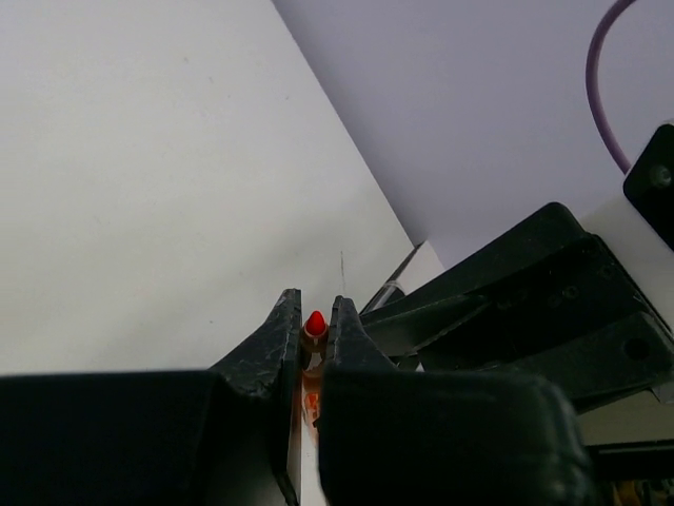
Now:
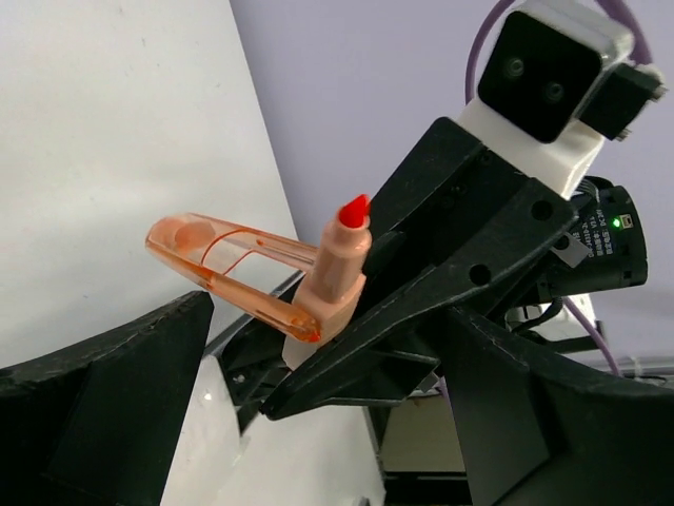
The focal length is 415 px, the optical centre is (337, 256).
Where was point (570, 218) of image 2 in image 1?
moved
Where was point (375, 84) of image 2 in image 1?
[441, 42]
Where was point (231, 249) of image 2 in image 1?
moved
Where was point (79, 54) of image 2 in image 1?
[160, 111]
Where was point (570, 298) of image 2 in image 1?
out of view
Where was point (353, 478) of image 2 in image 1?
hidden
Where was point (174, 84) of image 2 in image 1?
[246, 110]
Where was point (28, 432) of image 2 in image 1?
on the gripper
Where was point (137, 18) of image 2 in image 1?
[201, 62]
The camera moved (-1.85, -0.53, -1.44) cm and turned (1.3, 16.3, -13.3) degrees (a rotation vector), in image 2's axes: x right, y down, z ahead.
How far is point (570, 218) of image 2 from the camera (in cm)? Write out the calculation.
Same point in image 1: it moved, so can't triangulate
Depth by eye ≈ 14.3 cm
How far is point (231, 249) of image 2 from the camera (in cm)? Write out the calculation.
Same point in image 1: it moved, so can't triangulate
Depth by eye ≈ 13.6 cm
